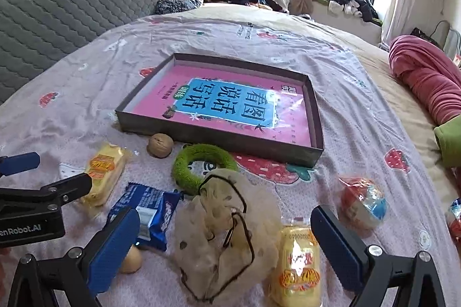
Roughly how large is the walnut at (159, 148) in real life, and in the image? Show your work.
True span ≈ 3.3 cm
Edges: (157, 158), (163, 133)
Span in pixels = √((163 - 157)² + (158 - 133)²) = 26 px
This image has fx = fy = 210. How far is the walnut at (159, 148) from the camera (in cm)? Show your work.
Distance = focal length × true span / span in pixels = 210 × 3.3 / 26 = 26.7 cm
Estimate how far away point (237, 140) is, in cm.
26.2
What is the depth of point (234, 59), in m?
0.41
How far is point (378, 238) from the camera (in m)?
0.18
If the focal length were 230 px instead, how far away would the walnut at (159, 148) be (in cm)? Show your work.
Distance = focal length × true span / span in pixels = 230 × 3.3 / 26 = 29.2 cm
